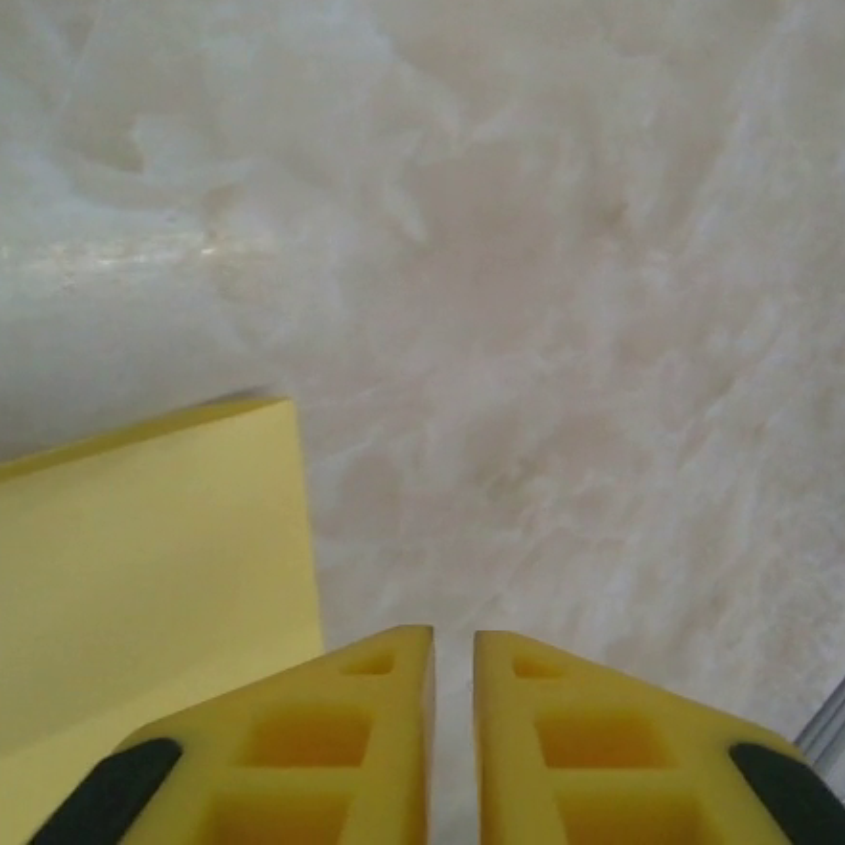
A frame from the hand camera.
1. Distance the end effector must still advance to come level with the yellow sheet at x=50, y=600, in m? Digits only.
0.031
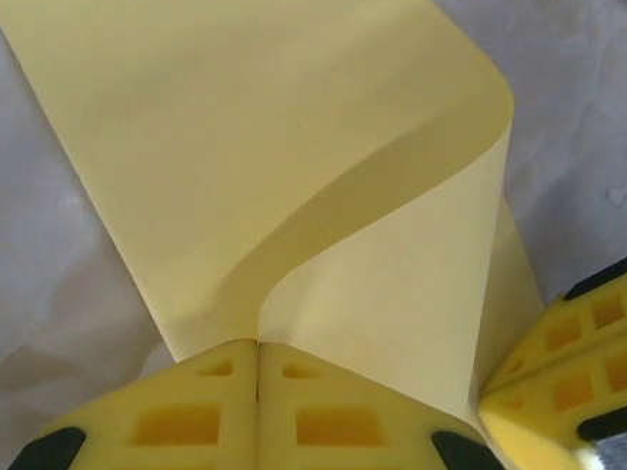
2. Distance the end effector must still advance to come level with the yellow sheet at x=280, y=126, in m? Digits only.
0.048
